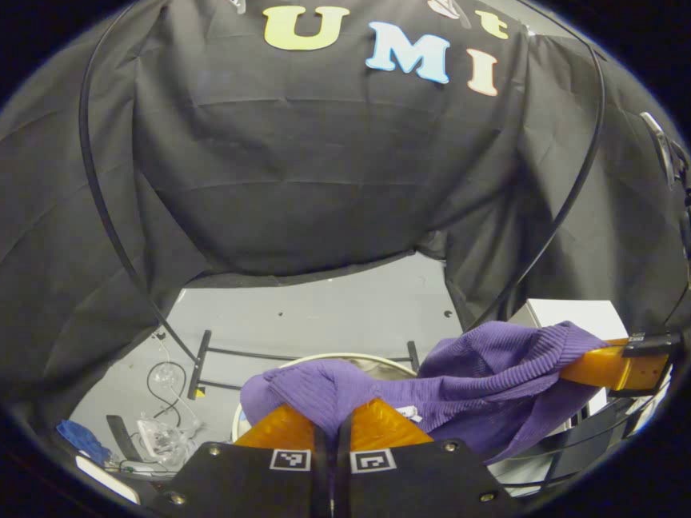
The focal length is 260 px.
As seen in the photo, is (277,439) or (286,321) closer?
(277,439)

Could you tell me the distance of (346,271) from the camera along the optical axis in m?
1.308

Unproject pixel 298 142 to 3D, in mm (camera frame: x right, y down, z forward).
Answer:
(-178, -526, 904)

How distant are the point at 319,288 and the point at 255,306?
1.042 feet

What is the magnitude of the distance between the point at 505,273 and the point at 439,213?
49.5cm

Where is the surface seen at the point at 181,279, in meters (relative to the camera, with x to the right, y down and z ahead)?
(-0.820, 0.118, 1.091)

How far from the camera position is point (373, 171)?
1.032 meters

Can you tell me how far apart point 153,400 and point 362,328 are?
0.937 meters

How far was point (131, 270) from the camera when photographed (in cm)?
44.6

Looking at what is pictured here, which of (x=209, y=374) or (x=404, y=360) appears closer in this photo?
(x=209, y=374)

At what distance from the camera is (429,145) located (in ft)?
3.211

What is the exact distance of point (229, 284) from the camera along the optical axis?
1158mm

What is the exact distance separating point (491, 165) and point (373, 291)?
0.900 metres

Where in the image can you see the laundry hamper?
(325, 359)

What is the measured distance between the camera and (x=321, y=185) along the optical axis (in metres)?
1.035

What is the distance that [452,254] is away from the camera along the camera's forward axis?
1322mm

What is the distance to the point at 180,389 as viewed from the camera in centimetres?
68.4

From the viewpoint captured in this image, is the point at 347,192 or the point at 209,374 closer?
the point at 209,374
